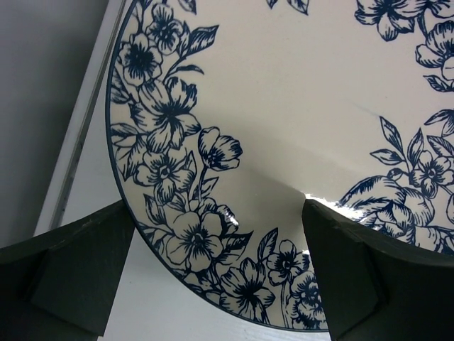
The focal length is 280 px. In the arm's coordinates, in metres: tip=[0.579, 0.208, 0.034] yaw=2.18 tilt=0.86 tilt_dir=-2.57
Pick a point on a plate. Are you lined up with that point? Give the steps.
Plate: pixel (246, 106)
Spot straight below the gripper: (218, 204)
Gap right in the image ~ 0.016 m
Gap up in the image ~ 0.054 m
Image right, in the arm's axes = (cos(yaw), sin(yaw)) = (cos(2.18), sin(2.18)) = (-0.572, 0.820)
Image up, in the arm's axes = (-sin(yaw), cos(yaw)) = (-0.820, -0.572)
Move = gap right * image right + gap up * image up = 0.016 * (-0.572, 0.820) + 0.054 * (-0.820, -0.572) = (-0.053, -0.018) m
New position = tip + move = (0.579, 0.208) + (-0.053, -0.018) = (0.526, 0.190) m
Length of the move = sqrt((-0.053)**2 + (-0.018)**2) = 0.056 m
Lined up (within 0.02 m)? 0.056 >= 0.02, so no
